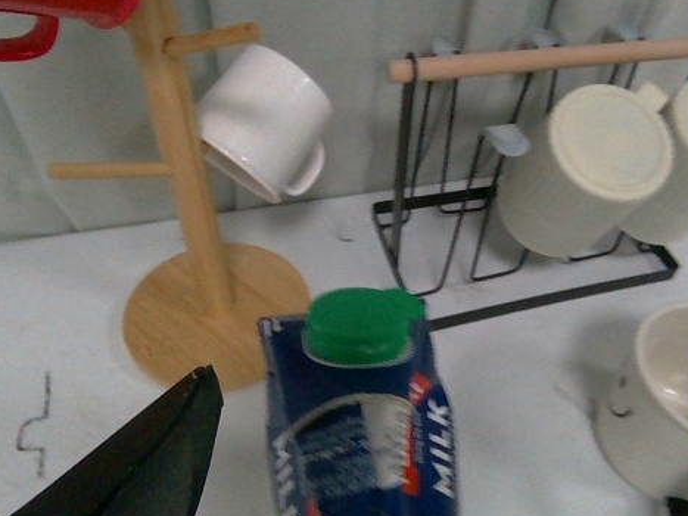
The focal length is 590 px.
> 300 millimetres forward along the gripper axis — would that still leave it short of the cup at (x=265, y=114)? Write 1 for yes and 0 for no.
0
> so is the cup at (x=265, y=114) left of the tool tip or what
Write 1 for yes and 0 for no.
1
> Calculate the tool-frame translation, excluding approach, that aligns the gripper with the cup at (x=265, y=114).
left 79 millimetres; down 27 millimetres
